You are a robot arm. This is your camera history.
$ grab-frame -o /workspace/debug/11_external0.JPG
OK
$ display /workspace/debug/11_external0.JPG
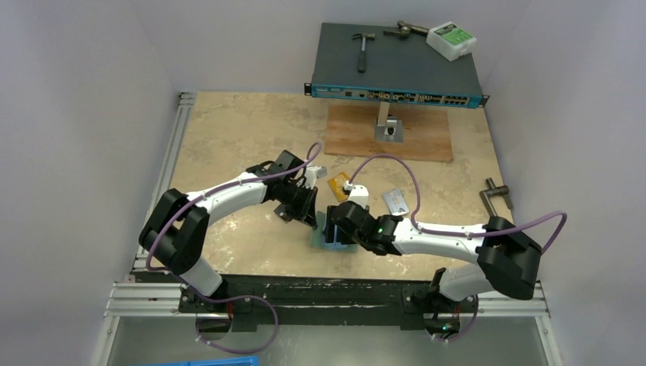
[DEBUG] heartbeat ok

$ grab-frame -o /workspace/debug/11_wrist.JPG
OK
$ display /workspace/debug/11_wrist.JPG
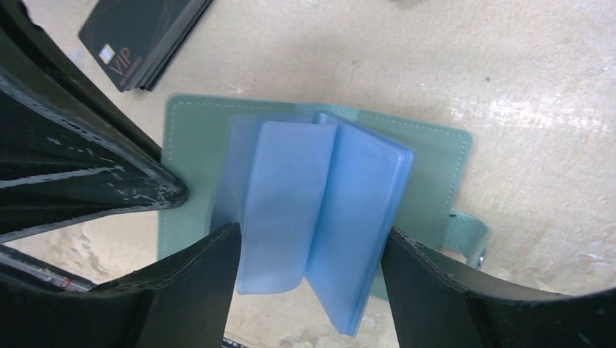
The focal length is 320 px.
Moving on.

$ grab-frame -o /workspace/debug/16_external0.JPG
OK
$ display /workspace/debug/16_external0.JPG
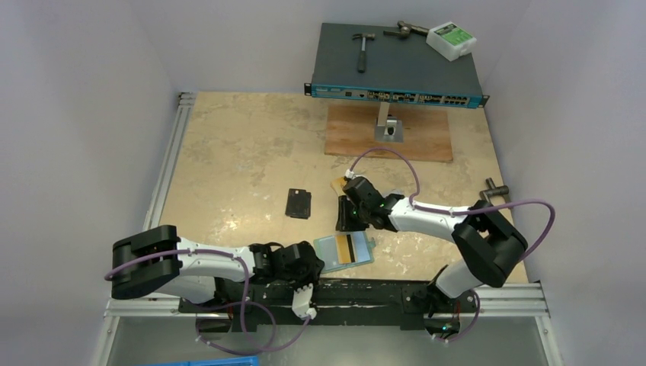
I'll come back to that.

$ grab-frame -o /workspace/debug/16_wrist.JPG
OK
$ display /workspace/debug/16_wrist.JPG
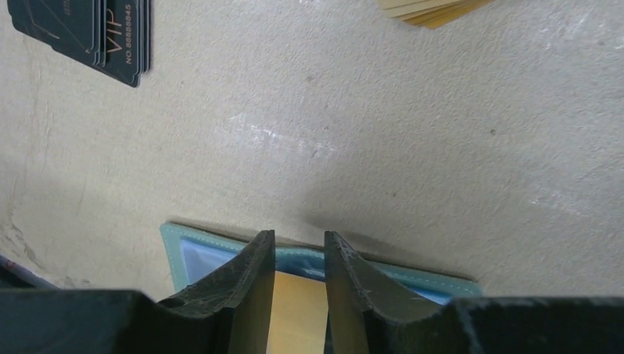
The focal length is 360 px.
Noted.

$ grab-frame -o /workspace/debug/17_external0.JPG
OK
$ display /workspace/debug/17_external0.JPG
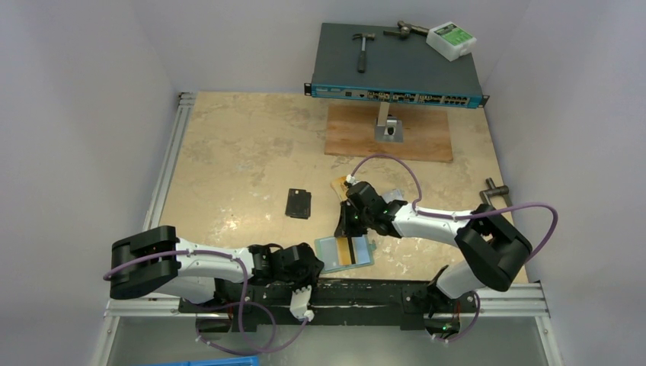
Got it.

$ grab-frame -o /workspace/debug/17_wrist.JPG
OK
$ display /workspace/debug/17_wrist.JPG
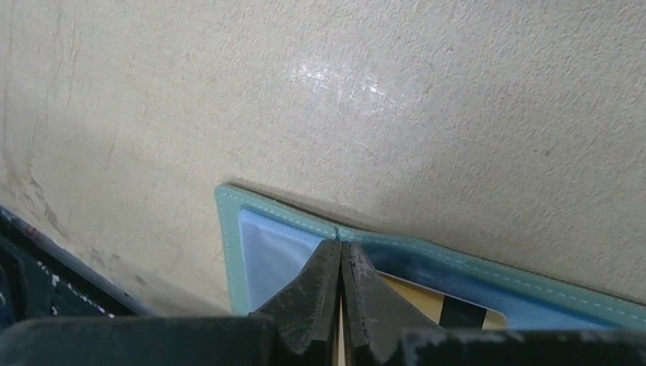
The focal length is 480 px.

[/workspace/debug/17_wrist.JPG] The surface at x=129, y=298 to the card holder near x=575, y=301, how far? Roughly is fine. roughly 237 millimetres
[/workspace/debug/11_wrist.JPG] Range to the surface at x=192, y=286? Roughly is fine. Its depth is about 87 millimetres.
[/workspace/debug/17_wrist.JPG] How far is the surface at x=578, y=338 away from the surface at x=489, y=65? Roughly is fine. Estimated: 102 millimetres.
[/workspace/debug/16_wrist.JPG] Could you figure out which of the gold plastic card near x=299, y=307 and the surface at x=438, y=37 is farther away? The gold plastic card near x=299, y=307 is the farther one.
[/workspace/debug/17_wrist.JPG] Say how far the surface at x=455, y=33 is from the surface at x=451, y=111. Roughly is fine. Just about 21 millimetres.
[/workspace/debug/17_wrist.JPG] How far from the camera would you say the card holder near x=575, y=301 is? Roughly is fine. 130 millimetres, roughly.
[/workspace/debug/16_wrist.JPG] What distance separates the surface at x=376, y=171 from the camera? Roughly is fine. About 144 millimetres from the camera.
